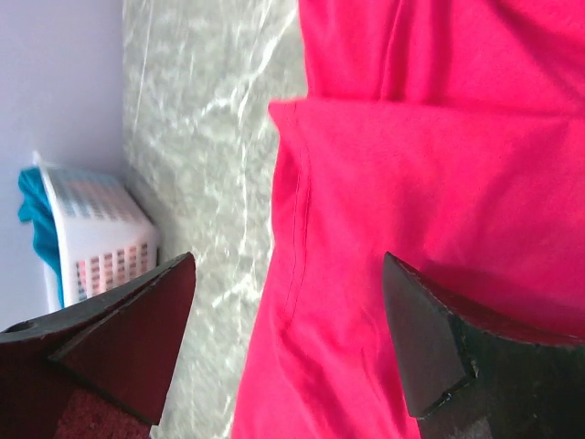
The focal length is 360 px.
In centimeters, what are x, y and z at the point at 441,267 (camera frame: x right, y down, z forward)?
(5.4, 1.9, 13.7)

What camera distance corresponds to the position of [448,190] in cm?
13.2

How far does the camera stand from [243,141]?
0.861ft

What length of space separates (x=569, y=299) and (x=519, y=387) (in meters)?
0.069

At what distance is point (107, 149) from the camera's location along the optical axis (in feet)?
1.830

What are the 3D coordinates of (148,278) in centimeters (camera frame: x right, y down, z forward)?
(-4.7, 1.9, 11.2)

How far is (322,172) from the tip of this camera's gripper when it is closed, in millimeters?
56

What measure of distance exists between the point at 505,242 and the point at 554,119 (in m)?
0.040

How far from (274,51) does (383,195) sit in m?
0.128

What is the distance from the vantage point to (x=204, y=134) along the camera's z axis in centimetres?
31.2

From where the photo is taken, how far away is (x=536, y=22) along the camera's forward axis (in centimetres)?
10.8

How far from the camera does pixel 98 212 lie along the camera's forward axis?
38.6cm

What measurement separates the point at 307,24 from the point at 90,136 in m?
0.478

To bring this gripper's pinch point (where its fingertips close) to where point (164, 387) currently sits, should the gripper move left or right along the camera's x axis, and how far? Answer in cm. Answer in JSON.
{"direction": "left", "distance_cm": 3.9}

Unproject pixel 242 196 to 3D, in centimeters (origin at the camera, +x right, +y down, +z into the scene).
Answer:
(-4.3, -1.6, 27.2)

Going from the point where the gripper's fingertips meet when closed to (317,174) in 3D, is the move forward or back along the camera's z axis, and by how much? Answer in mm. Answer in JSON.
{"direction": "forward", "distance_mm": 37}

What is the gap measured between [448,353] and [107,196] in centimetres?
45.3

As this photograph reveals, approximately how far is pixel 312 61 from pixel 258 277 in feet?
0.510

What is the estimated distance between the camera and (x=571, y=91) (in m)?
0.102

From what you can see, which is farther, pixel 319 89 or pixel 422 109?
pixel 319 89

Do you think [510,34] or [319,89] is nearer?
[510,34]

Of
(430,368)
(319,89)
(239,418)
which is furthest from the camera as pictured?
(239,418)

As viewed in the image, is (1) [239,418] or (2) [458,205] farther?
(1) [239,418]

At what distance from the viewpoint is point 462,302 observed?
93mm

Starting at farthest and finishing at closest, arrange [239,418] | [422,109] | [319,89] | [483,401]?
1. [239,418]
2. [319,89]
3. [422,109]
4. [483,401]

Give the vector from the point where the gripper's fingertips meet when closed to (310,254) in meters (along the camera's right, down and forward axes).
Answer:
(0.011, 0.002, 0.051)

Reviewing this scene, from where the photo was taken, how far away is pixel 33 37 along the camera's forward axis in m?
0.453
